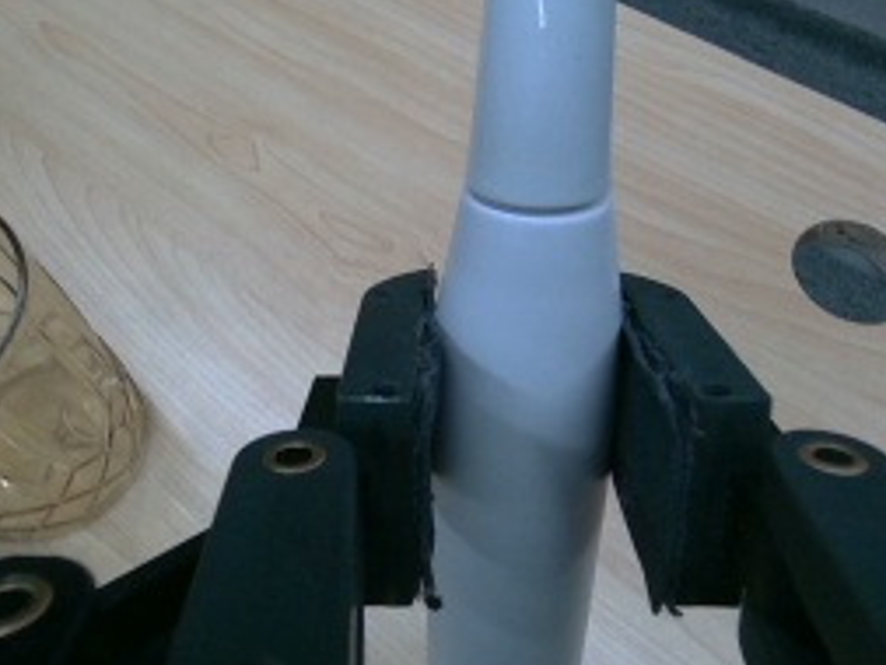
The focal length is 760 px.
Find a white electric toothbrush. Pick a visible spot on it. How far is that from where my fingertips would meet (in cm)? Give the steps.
Where the fingertips would meet: pixel (514, 330), depth ≈ 11.2 cm
White electric toothbrush: pixel (530, 285), depth ≈ 8.2 cm
Ahead = object depth - fingertip depth = 8.2 - 11.2 = -3.0 cm
Right of the fingertips ≈ -0.1 cm
Down from the fingertips ≈ -0.7 cm
Distance = sqrt(ahead^2 + right^2 + down^2) = sqrt((-3.0)^2 + (-0.1)^2 + (-0.7)^2) = 3.1 cm
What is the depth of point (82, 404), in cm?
22.4
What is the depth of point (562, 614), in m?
0.105
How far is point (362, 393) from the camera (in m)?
0.076
